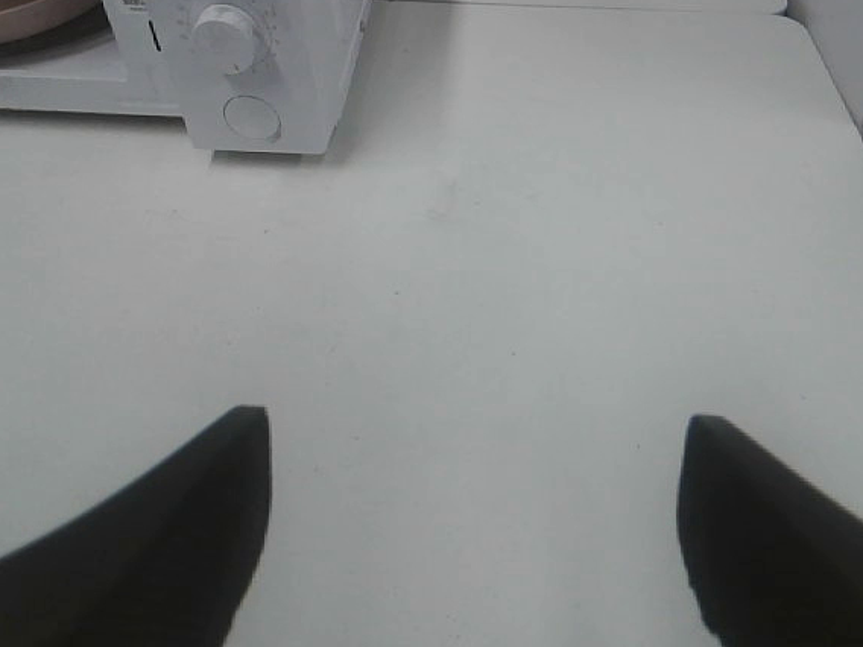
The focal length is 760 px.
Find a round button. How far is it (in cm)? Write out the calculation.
Location: (251, 119)
Edge pixels: (225, 118), (278, 118)
Span in pixels = 278 - 225 = 53 px
Actual span ≈ 3.5 cm
Depth = focal length * actual span / span in pixels = 760 * 3.5 / 53 = 50.2 cm
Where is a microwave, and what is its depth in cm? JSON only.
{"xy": [228, 32], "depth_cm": 43.9}
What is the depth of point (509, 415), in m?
0.397
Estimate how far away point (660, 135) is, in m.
0.564
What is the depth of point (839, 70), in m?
0.619
